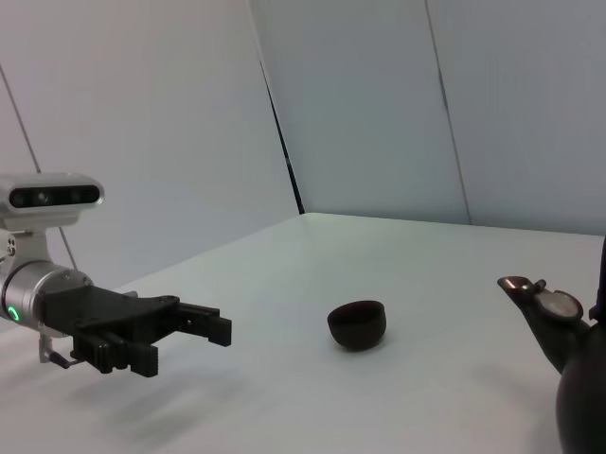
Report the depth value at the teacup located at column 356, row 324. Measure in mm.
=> Estimated at 495 mm.
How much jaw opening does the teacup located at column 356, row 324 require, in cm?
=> I'd put it at 4.9 cm.
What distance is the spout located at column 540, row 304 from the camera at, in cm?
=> About 31.4 cm from the camera.
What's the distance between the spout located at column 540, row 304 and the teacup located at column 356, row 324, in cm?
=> Just about 20.4 cm.
